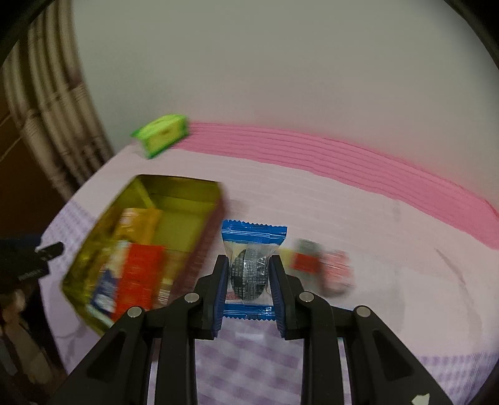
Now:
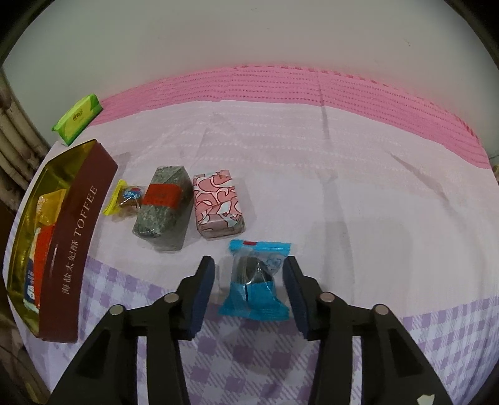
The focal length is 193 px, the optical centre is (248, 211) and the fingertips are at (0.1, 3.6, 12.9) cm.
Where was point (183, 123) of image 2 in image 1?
[293, 190]
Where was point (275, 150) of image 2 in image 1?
[363, 236]
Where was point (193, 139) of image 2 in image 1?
[304, 211]
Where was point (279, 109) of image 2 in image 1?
[366, 198]
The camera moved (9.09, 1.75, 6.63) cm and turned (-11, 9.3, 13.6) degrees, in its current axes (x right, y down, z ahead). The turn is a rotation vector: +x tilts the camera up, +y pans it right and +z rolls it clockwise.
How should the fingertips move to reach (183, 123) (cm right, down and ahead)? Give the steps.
In image 1: (293, 190)
Lens distortion: too large to triangulate
Depth by eye ≈ 22.3 cm
Right of the camera ≈ -8.5 cm
Down from the camera ≈ -11.5 cm
Offset = (right, down, depth) − fingertips = (-8.5, -11.5, 22.3) − (0.1, 3.6, 12.9) = (-8.6, -15.1, 9.4) cm
Would closing now pinch that exact spot? no
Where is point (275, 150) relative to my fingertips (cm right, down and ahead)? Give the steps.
In image 1: (363, 236)
Lens distortion: too large to triangulate
Depth by eye ≈ 18.1 cm
Right of the camera ≈ 2.6 cm
Down from the camera ≈ -5.9 cm
Offset = (right, down, depth) − fingertips = (2.6, -5.9, 18.1) − (0.1, 3.6, 12.9) = (2.5, -9.5, 5.2) cm
Would closing now pinch that exact spot? no
